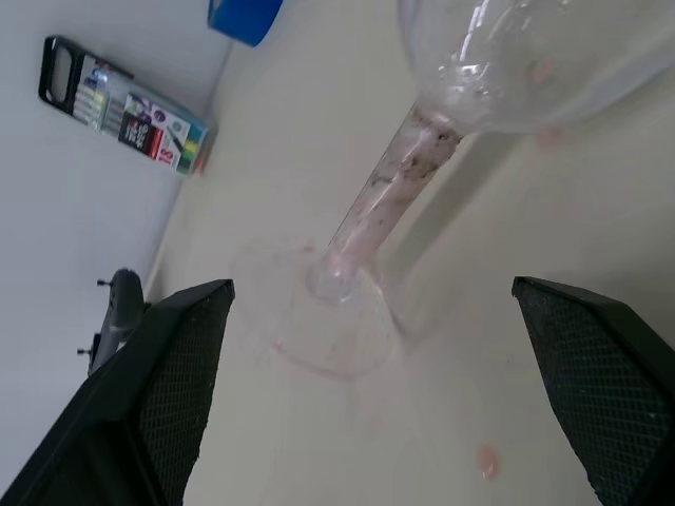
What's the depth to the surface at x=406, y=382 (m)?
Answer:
Around 0.152 m.
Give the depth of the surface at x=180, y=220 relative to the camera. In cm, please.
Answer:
It's 55.1 cm away.
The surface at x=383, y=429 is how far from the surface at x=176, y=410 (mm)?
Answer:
It's about 110 mm.
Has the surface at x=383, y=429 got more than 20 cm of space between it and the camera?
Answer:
no
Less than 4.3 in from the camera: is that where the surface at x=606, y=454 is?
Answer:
yes
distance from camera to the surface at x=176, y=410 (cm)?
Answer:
Roughly 6.7 cm from the viewpoint.
